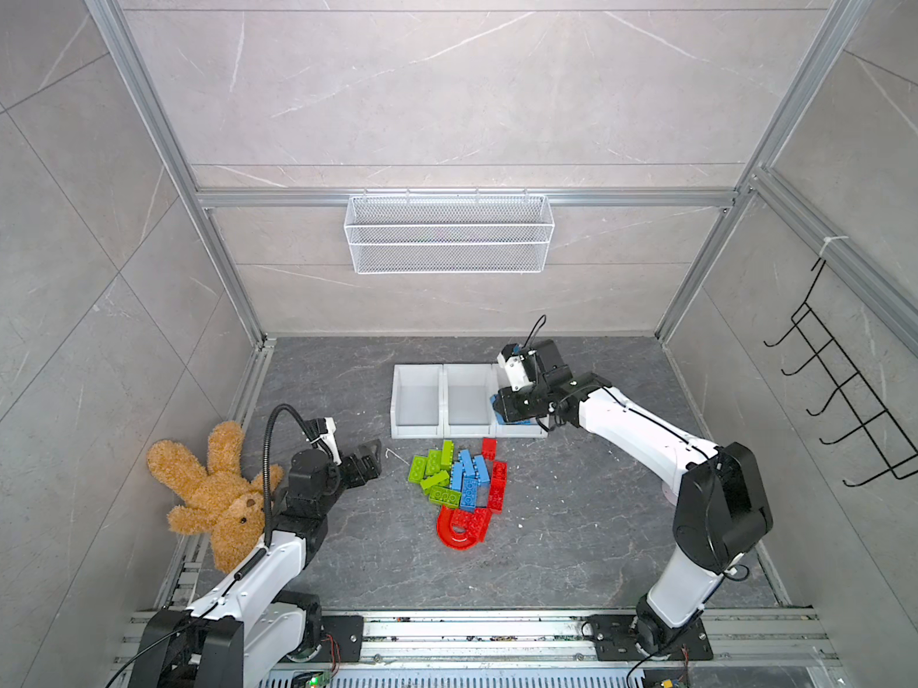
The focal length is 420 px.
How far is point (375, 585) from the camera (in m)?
0.812
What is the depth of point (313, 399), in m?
1.090
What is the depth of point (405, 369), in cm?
106.0
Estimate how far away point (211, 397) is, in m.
1.031
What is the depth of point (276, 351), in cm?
120.3
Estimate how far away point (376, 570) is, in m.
0.829
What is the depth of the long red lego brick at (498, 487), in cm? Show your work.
Edges: (496, 514), (500, 460)
True span ≈ 11.7 cm
Apparent span = √((500 - 496)² + (514 - 460)²) = 54 px
Depth = focal length × true span / apparent span = 420 × 11.7 / 54 = 91.0 cm
